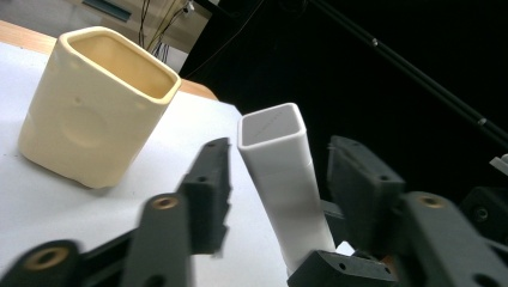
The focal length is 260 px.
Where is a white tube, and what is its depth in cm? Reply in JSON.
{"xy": [272, 132], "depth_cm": 7.7}
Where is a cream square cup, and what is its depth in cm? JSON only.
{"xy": [107, 90], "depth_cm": 17.8}
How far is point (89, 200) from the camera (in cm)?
22.1
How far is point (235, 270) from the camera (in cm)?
26.6
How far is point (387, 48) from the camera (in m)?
1.048
